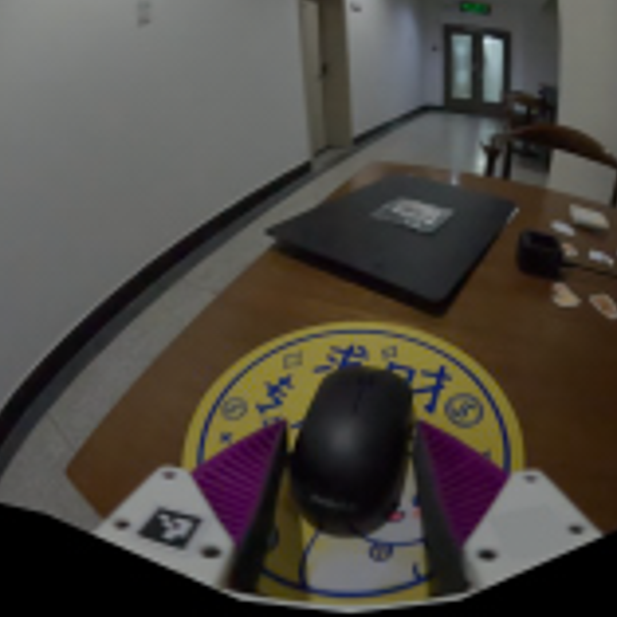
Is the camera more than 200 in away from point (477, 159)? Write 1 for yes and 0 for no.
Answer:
0
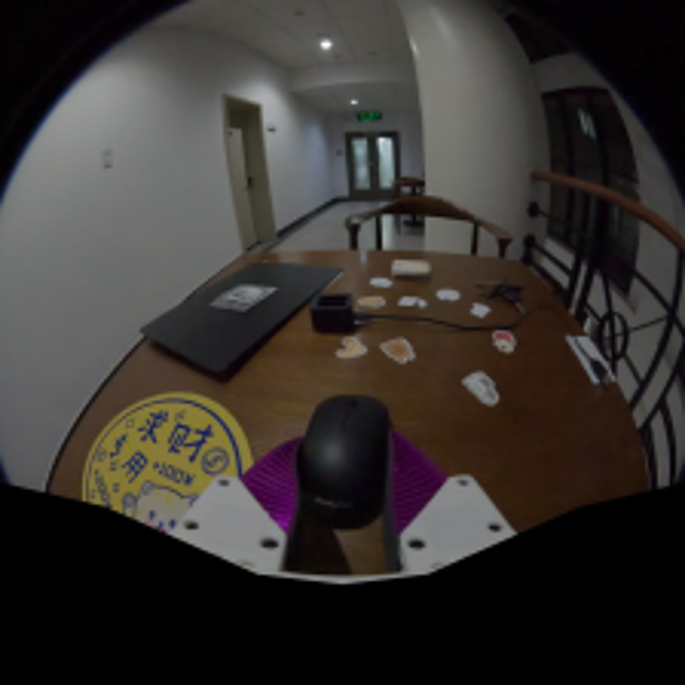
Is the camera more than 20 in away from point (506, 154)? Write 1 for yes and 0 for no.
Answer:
1
